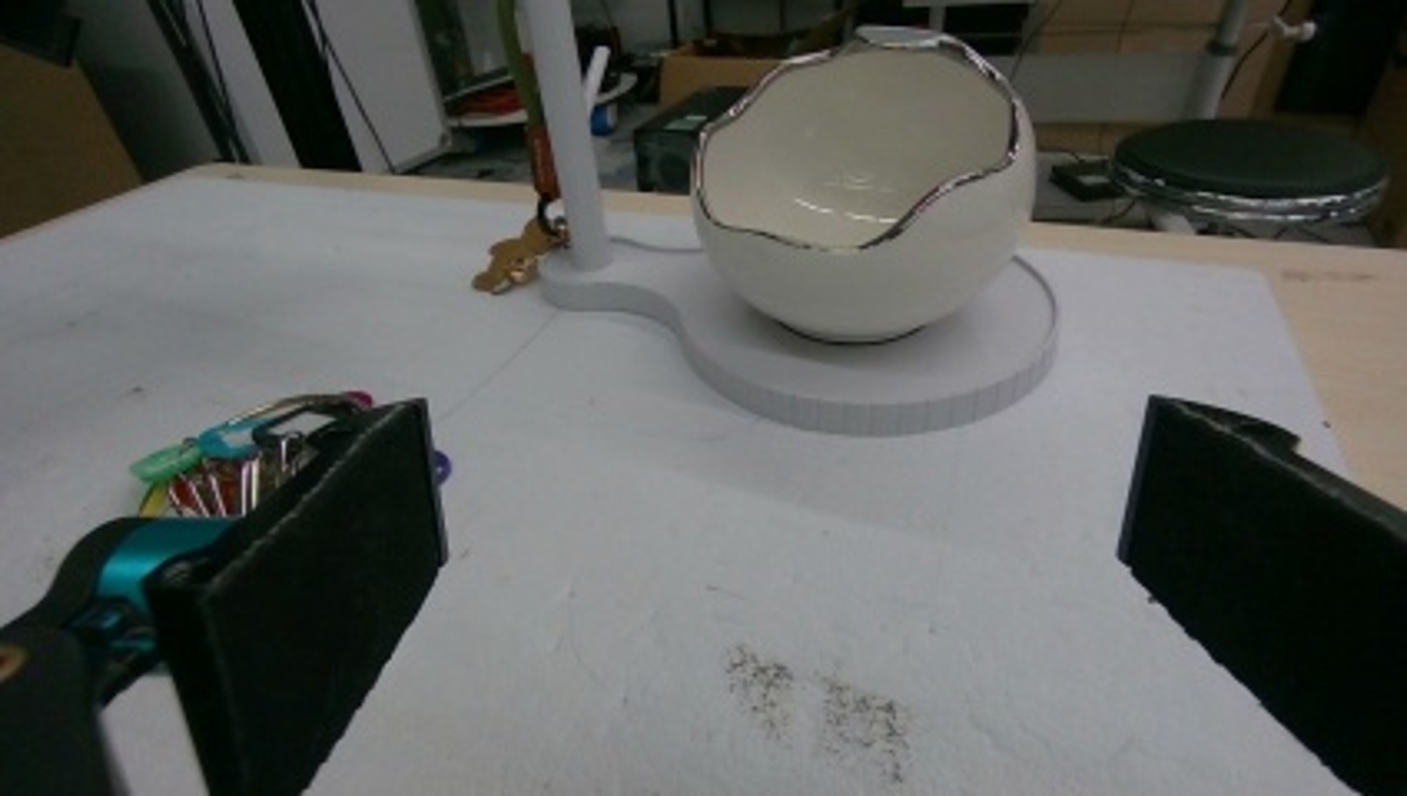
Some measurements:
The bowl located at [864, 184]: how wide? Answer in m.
0.127 metres.
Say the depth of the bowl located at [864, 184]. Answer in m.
0.332 metres.
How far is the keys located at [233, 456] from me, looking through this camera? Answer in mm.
258 millimetres.
